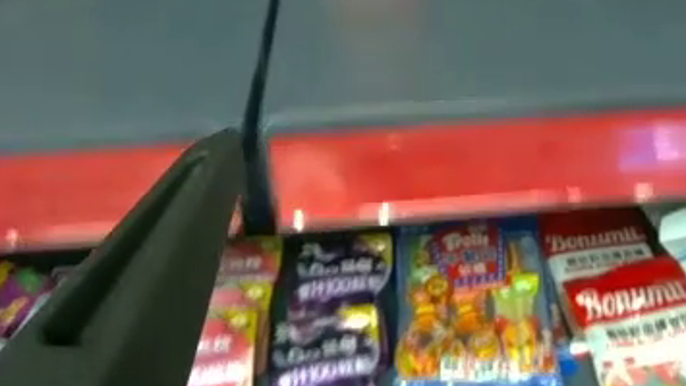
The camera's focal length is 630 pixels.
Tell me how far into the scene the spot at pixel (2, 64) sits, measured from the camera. 0.354 m
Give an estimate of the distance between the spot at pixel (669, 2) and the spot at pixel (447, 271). 0.393 m
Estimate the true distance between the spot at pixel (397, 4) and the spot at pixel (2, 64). 0.204 m
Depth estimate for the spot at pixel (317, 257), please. 0.719 m
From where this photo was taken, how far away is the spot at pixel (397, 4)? 0.345 m
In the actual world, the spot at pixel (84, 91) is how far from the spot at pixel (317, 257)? 0.424 m
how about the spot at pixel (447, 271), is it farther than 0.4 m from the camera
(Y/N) Y
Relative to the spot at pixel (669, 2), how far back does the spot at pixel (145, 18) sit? 0.049 m
